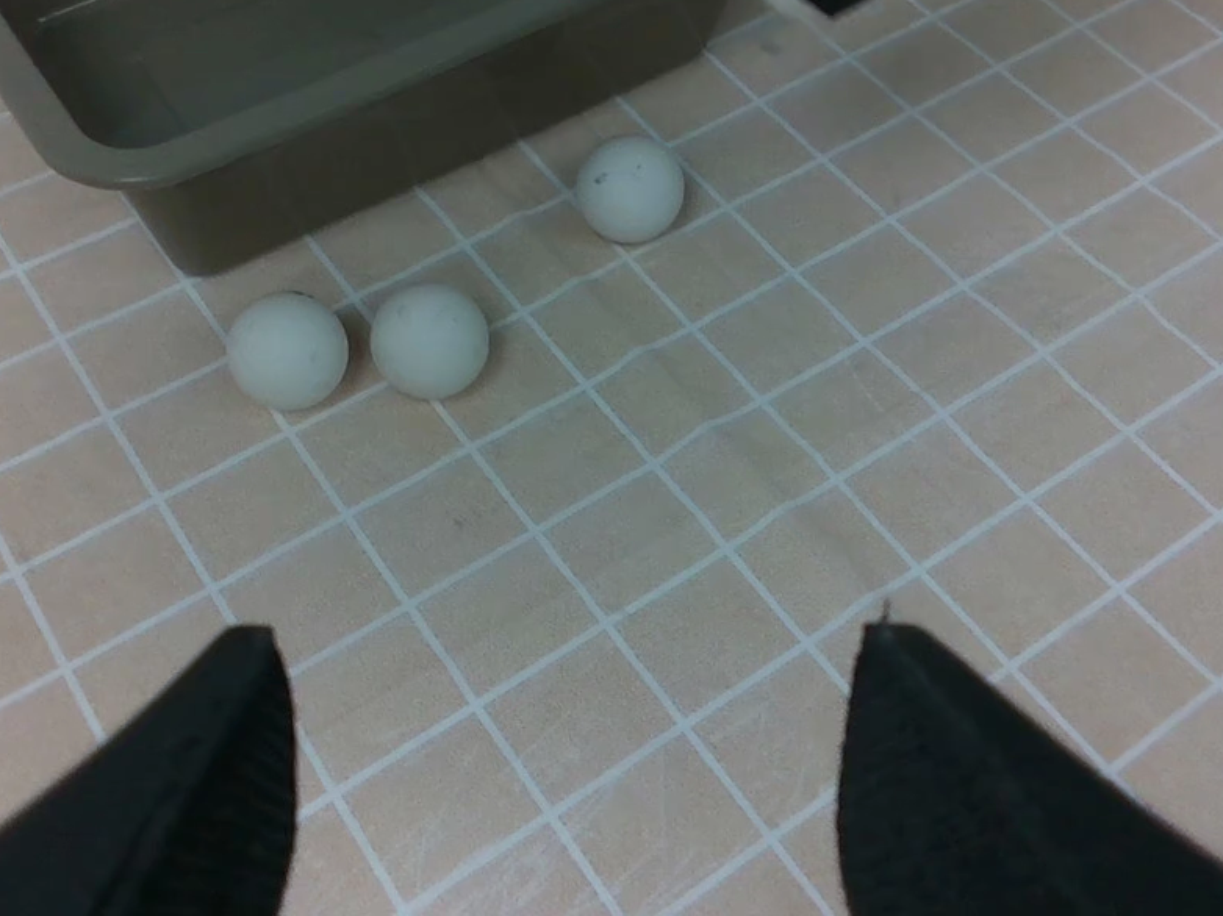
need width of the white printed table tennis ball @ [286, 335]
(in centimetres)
It measures about 3.9 cm.
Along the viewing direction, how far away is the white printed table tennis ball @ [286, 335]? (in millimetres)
Depth: 457 mm.
